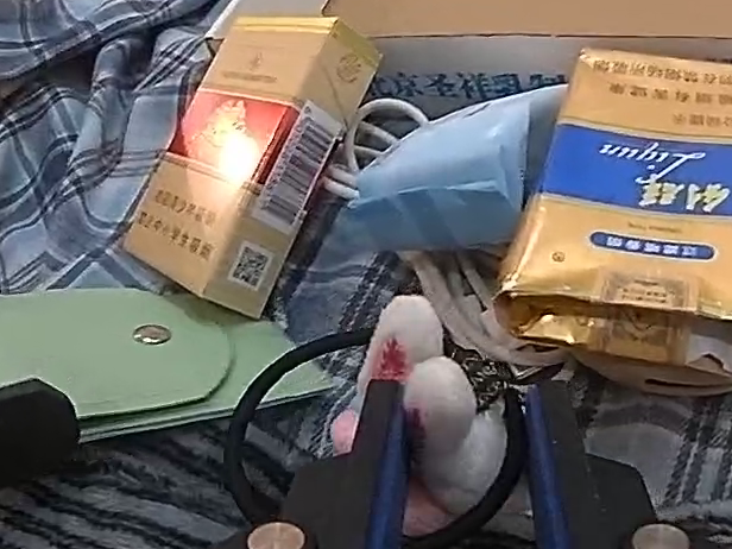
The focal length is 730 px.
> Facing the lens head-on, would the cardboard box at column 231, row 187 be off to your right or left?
Right
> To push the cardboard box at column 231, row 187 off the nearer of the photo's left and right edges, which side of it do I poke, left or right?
Right
